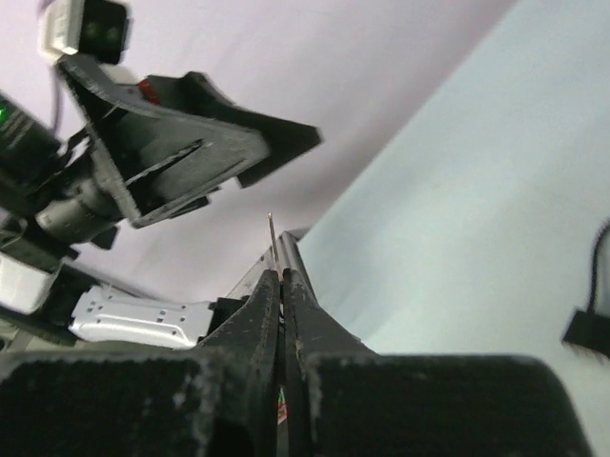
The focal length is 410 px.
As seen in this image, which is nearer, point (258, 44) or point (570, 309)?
point (570, 309)

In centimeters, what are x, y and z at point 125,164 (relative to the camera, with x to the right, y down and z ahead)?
(-9.8, -3.5, 21.8)

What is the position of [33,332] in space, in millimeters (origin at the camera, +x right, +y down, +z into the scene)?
(-346, 133, 501)

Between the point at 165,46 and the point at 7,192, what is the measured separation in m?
0.419

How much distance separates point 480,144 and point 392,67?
0.250 metres

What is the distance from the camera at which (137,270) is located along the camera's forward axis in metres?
0.798

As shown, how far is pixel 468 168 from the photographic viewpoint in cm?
52.4

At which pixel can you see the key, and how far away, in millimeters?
[594,335], 308 millimeters

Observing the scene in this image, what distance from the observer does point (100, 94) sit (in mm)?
204

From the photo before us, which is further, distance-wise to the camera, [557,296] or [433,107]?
[433,107]

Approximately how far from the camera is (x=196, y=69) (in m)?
0.635

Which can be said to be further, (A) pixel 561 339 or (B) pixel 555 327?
(B) pixel 555 327

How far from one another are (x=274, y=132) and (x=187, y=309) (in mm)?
292

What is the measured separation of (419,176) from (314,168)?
23.3cm

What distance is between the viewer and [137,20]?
1.915 ft

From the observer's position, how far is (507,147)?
1.612 feet

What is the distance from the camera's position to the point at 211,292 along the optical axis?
34.02 inches

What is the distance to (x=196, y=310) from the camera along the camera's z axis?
0.497m
